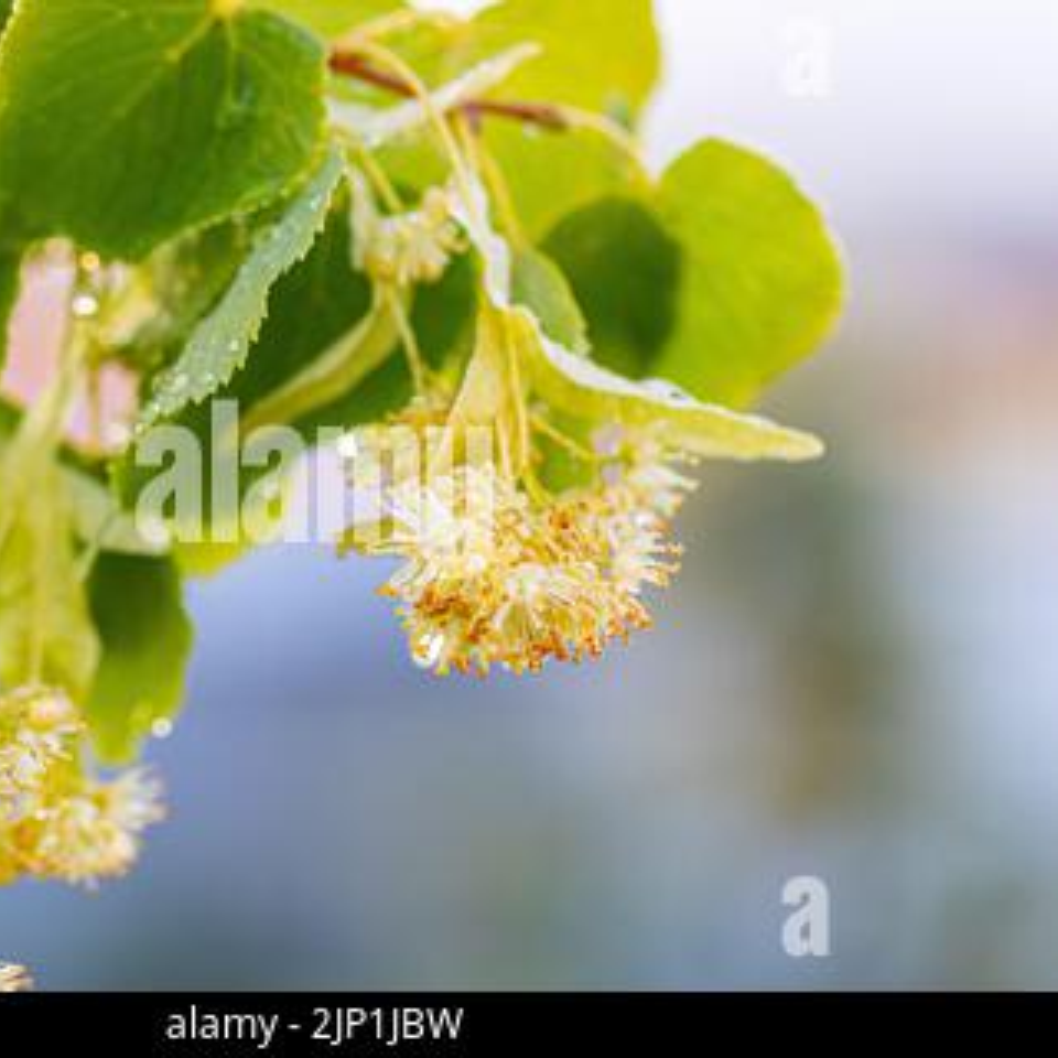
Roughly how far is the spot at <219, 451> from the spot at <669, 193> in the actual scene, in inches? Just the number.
4.2
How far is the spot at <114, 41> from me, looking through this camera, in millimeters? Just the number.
488
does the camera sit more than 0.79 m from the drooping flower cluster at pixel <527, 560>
no
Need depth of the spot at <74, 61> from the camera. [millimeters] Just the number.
482
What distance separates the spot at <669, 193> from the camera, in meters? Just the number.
0.557
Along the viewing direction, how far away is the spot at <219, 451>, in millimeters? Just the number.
499
